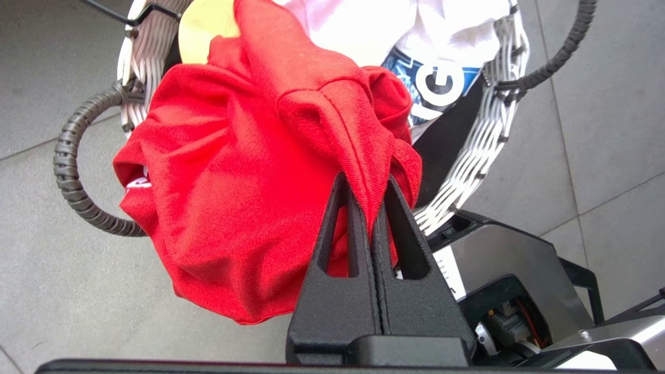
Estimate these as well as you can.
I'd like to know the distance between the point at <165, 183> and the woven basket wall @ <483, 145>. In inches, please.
12.0 inches.
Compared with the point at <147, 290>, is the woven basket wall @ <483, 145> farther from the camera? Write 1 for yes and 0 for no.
0
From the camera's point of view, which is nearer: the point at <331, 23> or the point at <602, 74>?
The point at <331, 23>.
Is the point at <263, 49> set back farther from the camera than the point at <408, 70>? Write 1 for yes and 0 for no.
0
